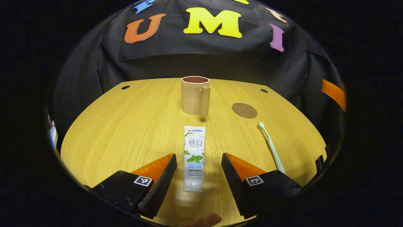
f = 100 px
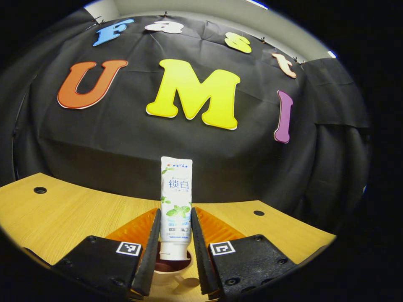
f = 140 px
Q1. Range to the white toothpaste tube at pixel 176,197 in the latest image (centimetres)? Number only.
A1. 12.5

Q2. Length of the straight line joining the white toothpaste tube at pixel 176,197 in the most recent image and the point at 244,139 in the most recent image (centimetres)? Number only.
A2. 47.4

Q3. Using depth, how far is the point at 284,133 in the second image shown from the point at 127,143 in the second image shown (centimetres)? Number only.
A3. 70.2

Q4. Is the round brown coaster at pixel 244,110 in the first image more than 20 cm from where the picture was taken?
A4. yes

